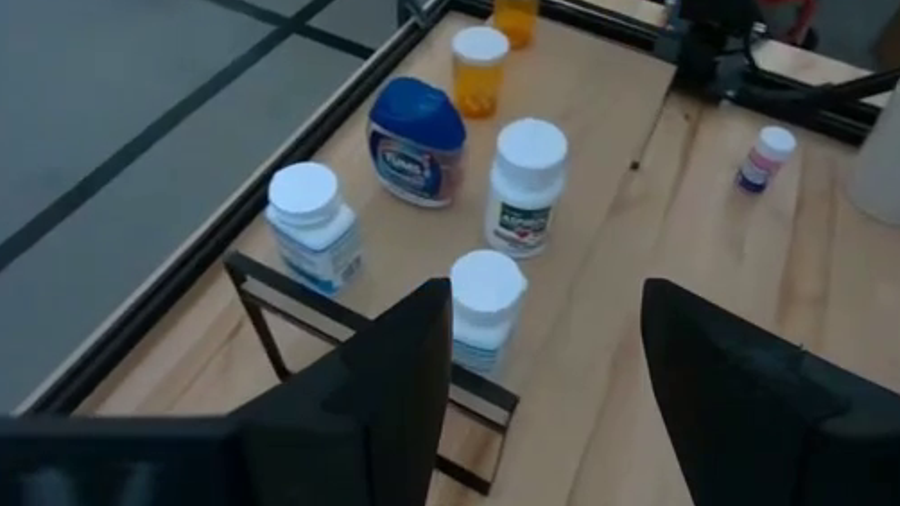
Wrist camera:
In this image, is the white bottle at pixel 311,218 less than 10 centimeters from the tips of the fingers? no
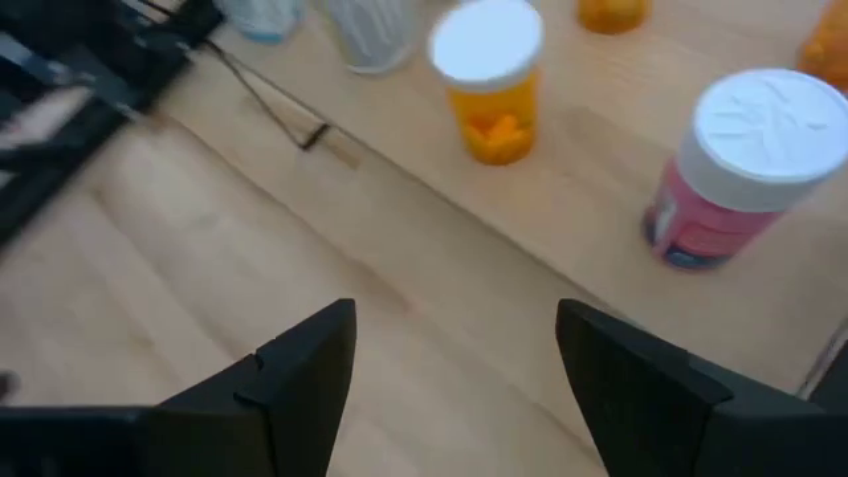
In this image, is the white cap at pixel 763,147 less than 5 centimeters from the tips of the fingers? no
